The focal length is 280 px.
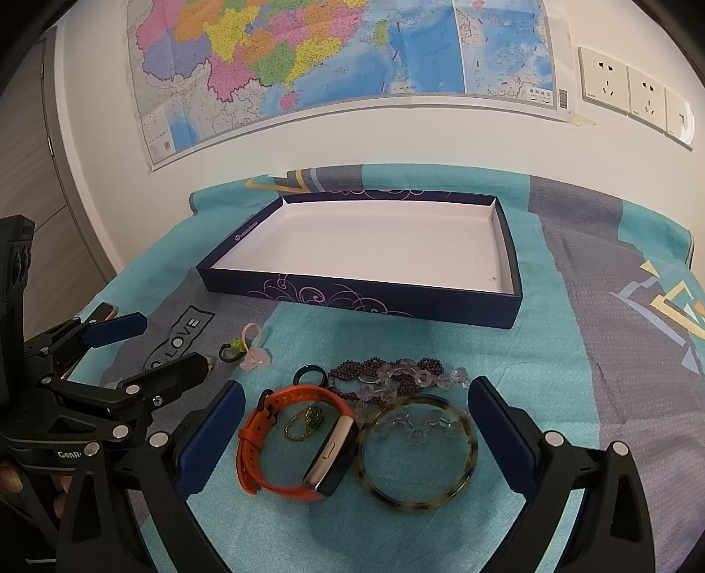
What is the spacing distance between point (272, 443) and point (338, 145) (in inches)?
16.46

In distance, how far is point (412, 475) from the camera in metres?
0.112

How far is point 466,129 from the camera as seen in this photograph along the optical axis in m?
0.320

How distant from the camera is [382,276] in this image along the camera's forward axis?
0.241m

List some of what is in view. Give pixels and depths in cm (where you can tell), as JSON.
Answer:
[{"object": "orange smartwatch", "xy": [299, 443], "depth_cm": 13.5}, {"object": "empty dark blue tray", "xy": [380, 300], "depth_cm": 19.6}, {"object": "gold ring", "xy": [304, 421]}, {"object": "tortoiseshell bangle", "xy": [418, 450]}, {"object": "small black ring", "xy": [311, 376]}, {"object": "map", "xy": [335, 58]}]

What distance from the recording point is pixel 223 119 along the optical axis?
43.0 centimetres

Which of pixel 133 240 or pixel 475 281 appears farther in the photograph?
pixel 133 240

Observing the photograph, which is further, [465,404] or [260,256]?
[260,256]

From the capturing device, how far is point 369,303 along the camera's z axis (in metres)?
0.202

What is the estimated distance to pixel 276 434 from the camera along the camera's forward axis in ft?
0.460

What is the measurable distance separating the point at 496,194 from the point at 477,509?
1.226ft

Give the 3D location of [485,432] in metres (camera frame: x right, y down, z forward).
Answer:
(0.051, 0.055, 0.085)

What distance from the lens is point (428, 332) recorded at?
18.5 cm

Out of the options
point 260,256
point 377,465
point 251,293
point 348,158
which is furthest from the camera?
point 348,158

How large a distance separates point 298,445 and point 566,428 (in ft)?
0.516

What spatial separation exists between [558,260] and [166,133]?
0.802 metres

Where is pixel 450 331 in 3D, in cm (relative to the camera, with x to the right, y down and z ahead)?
(6.8, 3.1, 18.1)

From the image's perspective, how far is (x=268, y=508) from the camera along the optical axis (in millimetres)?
104
